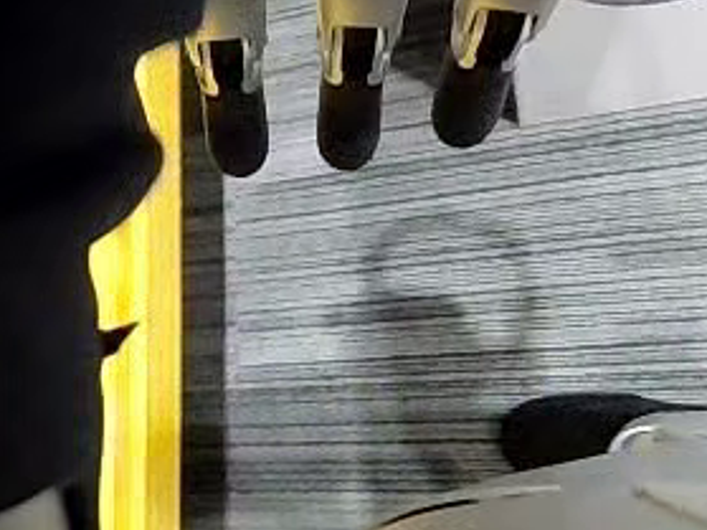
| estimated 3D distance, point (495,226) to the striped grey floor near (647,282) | 112 millimeters |
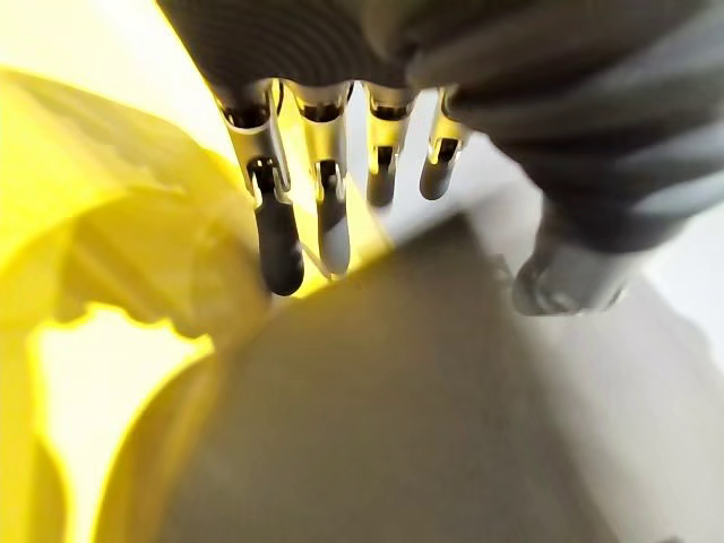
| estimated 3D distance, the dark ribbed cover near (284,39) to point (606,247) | 76 millimeters |
